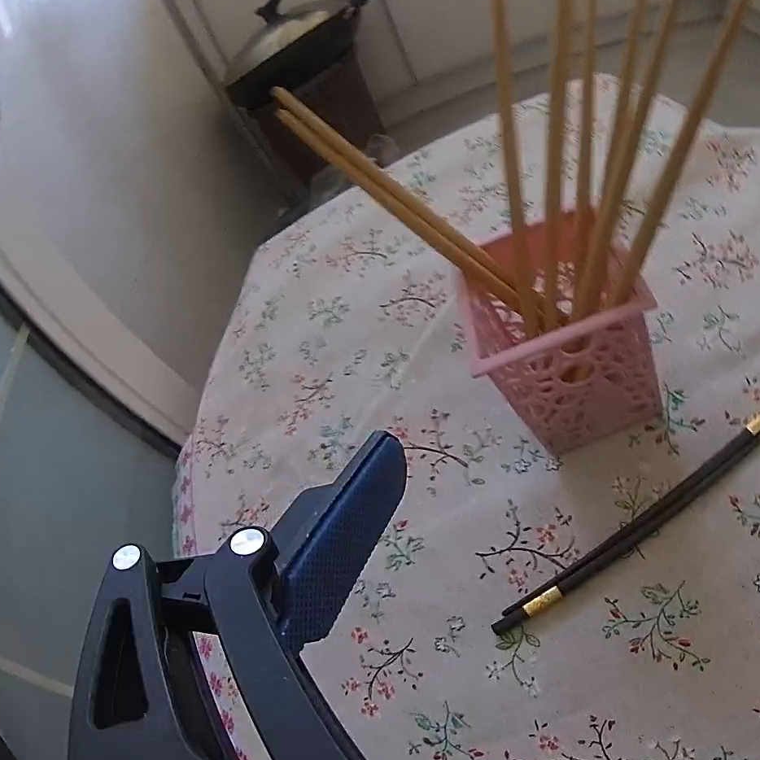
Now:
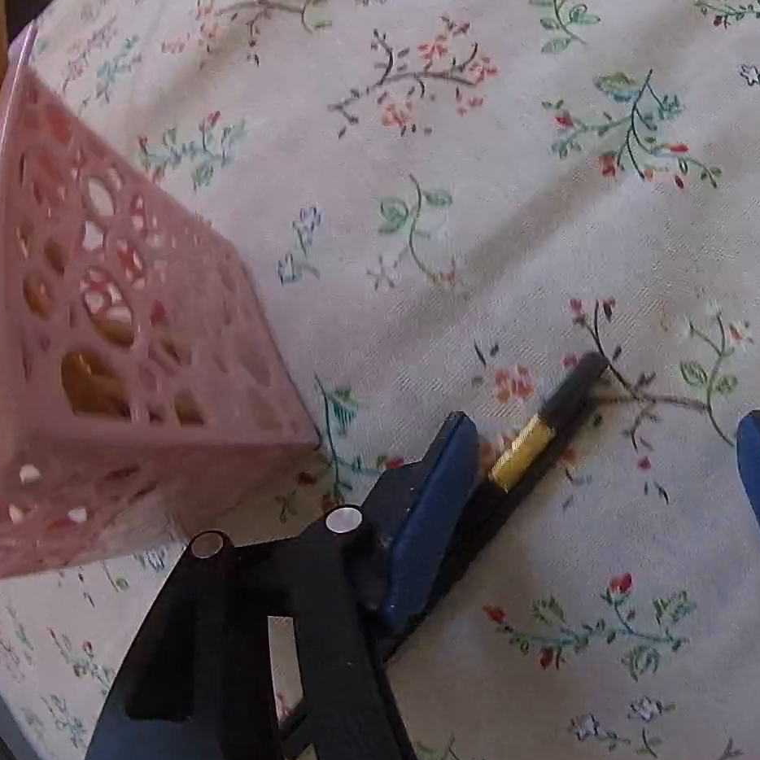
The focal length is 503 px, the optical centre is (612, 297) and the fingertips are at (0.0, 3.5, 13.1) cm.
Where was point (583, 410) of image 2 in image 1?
out of view
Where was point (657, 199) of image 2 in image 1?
out of view
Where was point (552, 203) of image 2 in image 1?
out of view
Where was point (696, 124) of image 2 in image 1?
out of view
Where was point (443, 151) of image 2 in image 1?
[734, 296]
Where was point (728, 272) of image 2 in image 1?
out of view
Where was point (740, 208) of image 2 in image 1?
out of view
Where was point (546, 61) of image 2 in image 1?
out of view
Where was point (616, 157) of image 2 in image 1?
out of view
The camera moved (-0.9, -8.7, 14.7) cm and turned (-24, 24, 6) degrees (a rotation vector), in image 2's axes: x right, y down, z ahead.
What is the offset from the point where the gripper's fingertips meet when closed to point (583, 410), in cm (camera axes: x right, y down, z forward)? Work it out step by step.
Same point in image 1: out of view, so can't triangulate
Depth ≈ 12.5 cm
Right of the camera = (x − centre x) × depth / focal length = (583 − 612) × 12.5 / 503 = -0.7 cm
Down from the camera = (y − centre y) × depth / focal length = (410 − 297) × 12.5 / 503 = 2.8 cm
From the fingertips = (right, down, depth) − fingertips = (-0.7, 2.8, 12.5) − (0.0, 3.5, 13.1) = (-0.7, -0.7, -0.6) cm
Between the fingers? yes
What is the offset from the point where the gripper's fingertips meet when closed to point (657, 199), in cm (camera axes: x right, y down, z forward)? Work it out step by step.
Same point in image 1: out of view, so can't triangulate
Depth ≈ 14.3 cm
Right of the camera = (x − centre x) × depth / focal length = (657 − 612) × 14.3 / 503 = 1.3 cm
Down from the camera = (y − centre y) × depth / focal length = (199 − 297) × 14.3 / 503 = -2.8 cm
From the fingertips = (right, down, depth) − fingertips = (1.3, -2.8, 14.3) − (0.0, 3.5, 13.1) = (1.3, -6.3, 1.2) cm
Between the fingers? no
